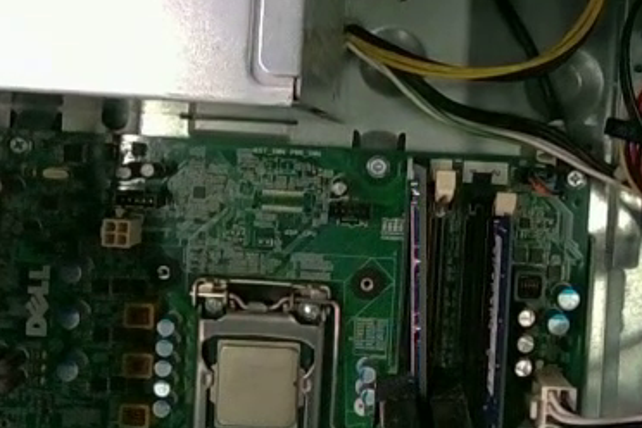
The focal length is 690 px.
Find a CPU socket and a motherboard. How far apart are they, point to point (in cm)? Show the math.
CPU socket: pixel (263, 351), depth ≈ 24.5 cm
Motherboard: pixel (154, 309), depth ≈ 24.8 cm
Difference in the image plane ≈ 4.2 cm
Depth difference = 24.8 - 24.5 = 0.3 cm
Total distance = √(difference in the image plane² + depth difference²) = √(4.2² + 0.3²) = 4.2 cm
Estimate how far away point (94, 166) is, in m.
0.25
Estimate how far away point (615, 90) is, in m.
0.26
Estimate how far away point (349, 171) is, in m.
0.25
